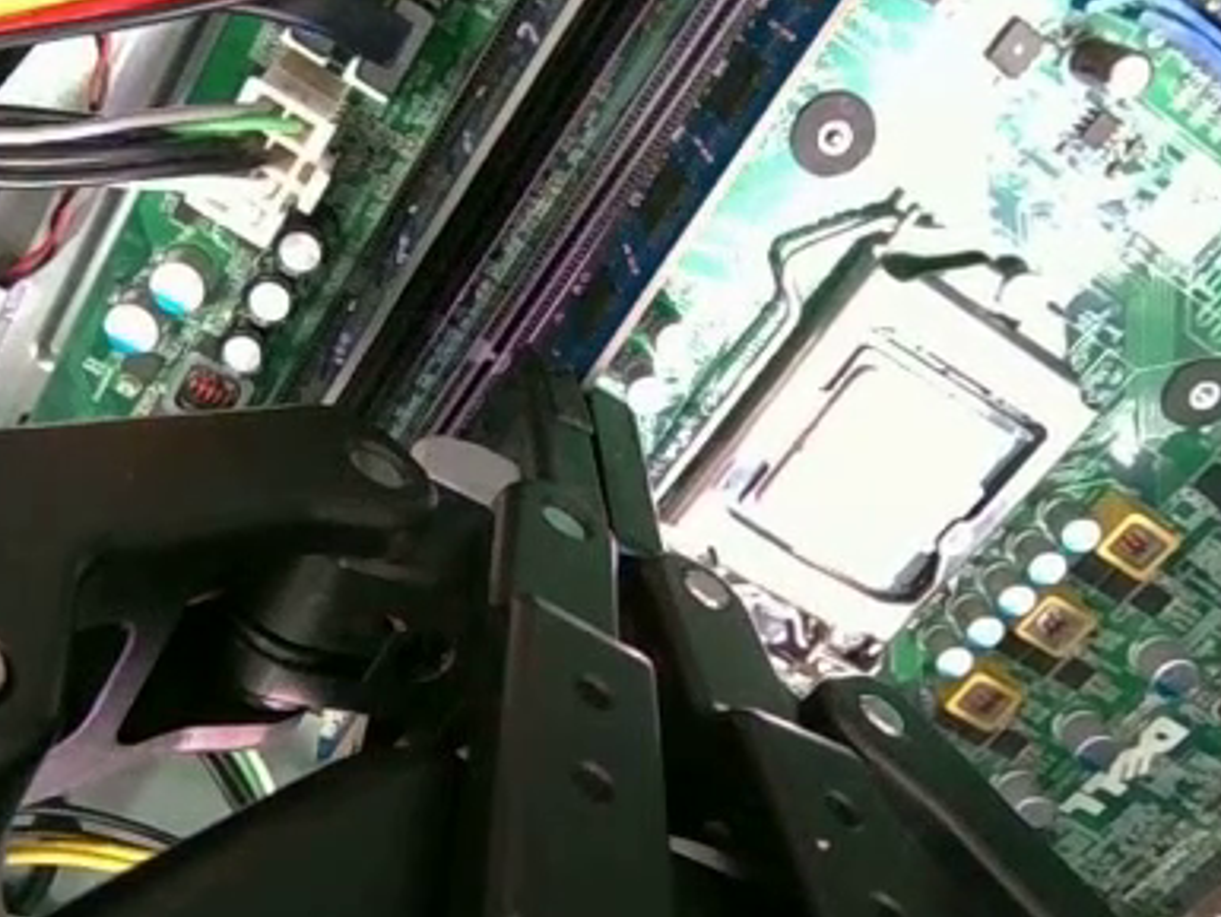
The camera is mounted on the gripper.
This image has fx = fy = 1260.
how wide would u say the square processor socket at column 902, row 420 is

5.5 centimetres.

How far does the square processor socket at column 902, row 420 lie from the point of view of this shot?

19.3 centimetres.

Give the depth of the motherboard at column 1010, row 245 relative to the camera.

18.4 centimetres.

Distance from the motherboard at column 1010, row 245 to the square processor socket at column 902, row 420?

3.0 centimetres.

